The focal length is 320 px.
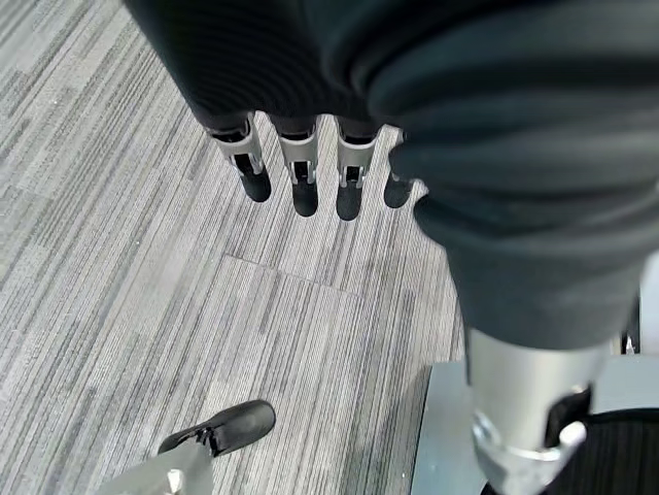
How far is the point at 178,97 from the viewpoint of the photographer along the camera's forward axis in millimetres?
644

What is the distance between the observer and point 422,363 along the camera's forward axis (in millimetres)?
636

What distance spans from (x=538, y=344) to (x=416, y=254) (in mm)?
641

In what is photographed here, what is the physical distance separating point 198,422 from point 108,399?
0.457ft

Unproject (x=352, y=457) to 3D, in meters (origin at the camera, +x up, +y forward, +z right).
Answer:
(-0.336, 0.569, 0.031)

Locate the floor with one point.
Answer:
(125, 259)

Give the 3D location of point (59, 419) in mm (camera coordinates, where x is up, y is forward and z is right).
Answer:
(-229, 483, -414)

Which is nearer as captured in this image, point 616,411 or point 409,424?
point 616,411

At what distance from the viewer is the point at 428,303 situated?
0.668 meters

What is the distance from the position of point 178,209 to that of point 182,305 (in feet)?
0.582

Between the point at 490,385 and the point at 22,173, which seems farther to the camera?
the point at 22,173

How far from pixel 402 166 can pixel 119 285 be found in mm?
610

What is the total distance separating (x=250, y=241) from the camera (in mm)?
613

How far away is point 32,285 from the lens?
51.2cm

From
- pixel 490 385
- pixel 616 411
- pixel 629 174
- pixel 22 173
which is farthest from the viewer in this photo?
pixel 22 173

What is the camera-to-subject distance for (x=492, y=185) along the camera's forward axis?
0.160 feet

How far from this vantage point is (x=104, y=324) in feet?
1.719

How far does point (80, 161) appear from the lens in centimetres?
57.2
